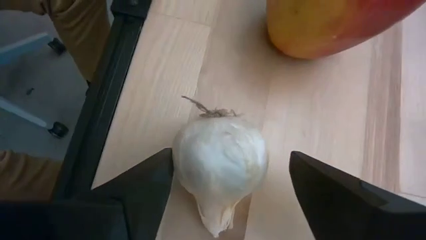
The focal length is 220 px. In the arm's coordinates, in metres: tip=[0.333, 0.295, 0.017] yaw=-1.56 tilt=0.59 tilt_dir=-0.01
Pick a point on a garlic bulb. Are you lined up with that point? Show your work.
Garlic bulb: at (220, 163)
Going straight down, the gripper lands at: (235, 158)
Gap right in the picture ≈ -0.008 m
Gap up in the picture ≈ -0.004 m
Picture right, in the arm's axes = (cos(yaw), sin(yaw)) = (cos(-1.56), sin(-1.56)) = (0.011, -1.000)
Picture up, in the arm's axes = (-sin(yaw), cos(yaw)) = (1.000, 0.011)
Move = gap right × picture right + gap up × picture up = -0.008 × (0.011, -1.000) + (-0.004) × (1.000, 0.011) = (-0.004, 0.008) m
Target = tip + move = (0.333, 0.295) + (-0.004, 0.008) = (0.329, 0.303) m
Distance to move = √((-0.004)² + 0.008²) = 0.009 m
Lined up (within 0.02 m)? 0.009 < 0.02, so yes
